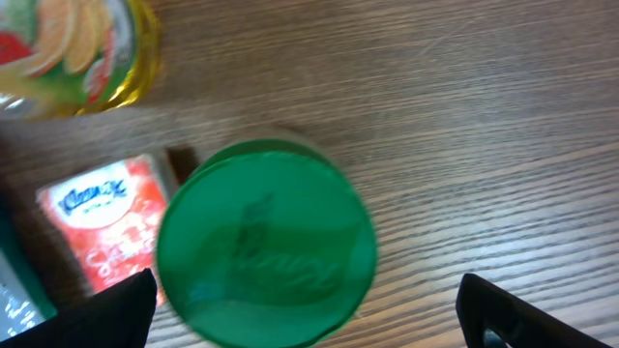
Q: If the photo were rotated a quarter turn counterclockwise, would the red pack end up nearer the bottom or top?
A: Bottom.
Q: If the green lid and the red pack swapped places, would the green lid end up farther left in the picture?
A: Yes.
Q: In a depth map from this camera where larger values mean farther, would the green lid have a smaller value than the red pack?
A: Yes.
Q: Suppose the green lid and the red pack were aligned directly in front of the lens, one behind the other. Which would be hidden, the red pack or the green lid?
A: The red pack.
